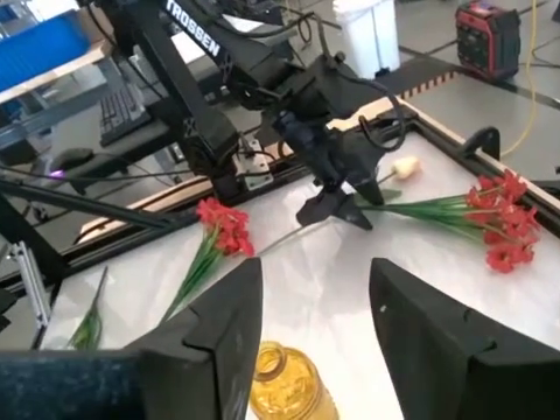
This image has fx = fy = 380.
(1) Tell me how far into the scene the surface at column 156, row 229 sits, measured from the camera. Answer in cm. Digits only.
Solution: 71.0
(2) How far is the surface at column 5, row 160 from me, looking through this camera? Answer in cm. Digits only.
Solution: 280.5
(3) How far is the surface at column 5, row 160 from the surface at column 132, row 296? Answer in cm. Digits only.
Solution: 289.6
(4) Distance from the surface at column 490, row 116 to the surface at column 118, row 156? Answer in cm. Digits only.
Solution: 209.0
(5) Tell me the distance between the camera and the surface at column 5, row 74. Answer in cm. Digits only.
Solution: 196.9
(6) Is the separation between the surface at column 490, row 116 and the camera under 400cm? Return a boolean.
Solution: true
(7) Estimate how far from the lens the surface at column 258, row 217 is. Answer in cm. Digits only.
Solution: 66.2
